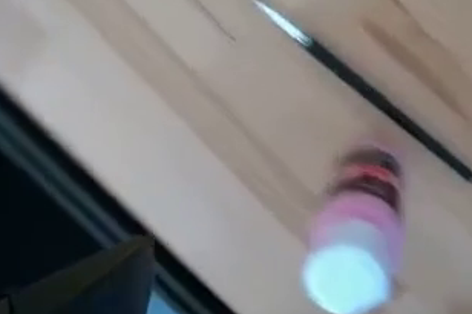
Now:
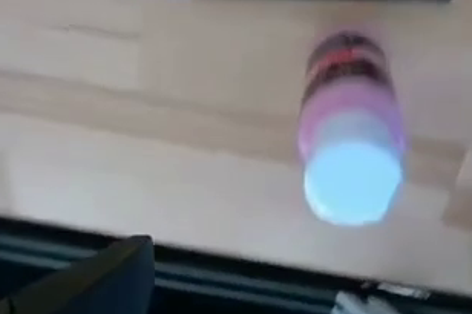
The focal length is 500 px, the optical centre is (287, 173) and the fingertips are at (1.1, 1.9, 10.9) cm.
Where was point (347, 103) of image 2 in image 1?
[374, 219]
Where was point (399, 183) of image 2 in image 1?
[377, 302]
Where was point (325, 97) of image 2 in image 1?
[359, 202]
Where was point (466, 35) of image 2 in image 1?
[467, 218]
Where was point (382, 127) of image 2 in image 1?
[386, 254]
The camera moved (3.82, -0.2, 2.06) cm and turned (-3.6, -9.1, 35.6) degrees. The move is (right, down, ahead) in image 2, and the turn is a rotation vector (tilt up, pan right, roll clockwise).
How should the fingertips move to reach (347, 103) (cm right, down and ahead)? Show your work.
In image 1: (374, 219)
Lens distortion: small
Corrected for the turn = (374, 219) rotated by (3.6, 9.1, -35.6) degrees = (455, 104)
Disparity in x = 455 - 347 = 108 px
Pixels from centre = 455 - 287 = 168 px
Depth = (focal length * move right - pixels from centre * move ahead) / disparity = (500 * 3.82 - 168 * 2.06) / 108 = (1910 - 346.08) / 108 = 1563.92 / 108 = 14.5 cm
Right of the camera = (x - centre x) * depth / focal length = (347 - 287) * 14.5 / 500 = 1.7 cm
Down from the camera = (y - centre y) * depth / focal length = (103 - 173) * 14.5 / 500 = -2.0 cm
From the fingertips = (right, down, depth) - fingertips = (1.7, -2.0, 14.5) - (1.1, 1.9, 10.9) = (0.6, -3.9, 3.6) cm
Between the fingers? no
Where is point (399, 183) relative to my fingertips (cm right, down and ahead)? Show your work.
In image 1: (377, 302)
Lens distortion: small
Corrected for the turn = (377, 302) rotated by (3.6, 9.1, -35.6) degrees = (508, 173)
Disparity in x = 508 - 399 = 109 px
Pixels from centre = 508 - 287 = 221 px
Depth = (focal length * move right - pixels from centre * move ahead) / disparity = (500 * 3.82 - 221 * 2.06) / 109 = (1910 - 455.26) / 109 = 1454.74 / 109 = 13.3 cm
Right of the camera = (x - centre x) * depth / focal length = (399 - 287) * 13.3 / 500 = 3.0 cm
Down from the camera = (y - centre y) * depth / focal length = (183 - 173) * 13.3 / 500 = 0.3 cm
From the fingertips = (right, down, depth) - fingertips = (3.0, 0.3, 13.3) - (1.1, 1.9, 10.9) = (1.9, -1.6, 2.4) cm
Between the fingers? no
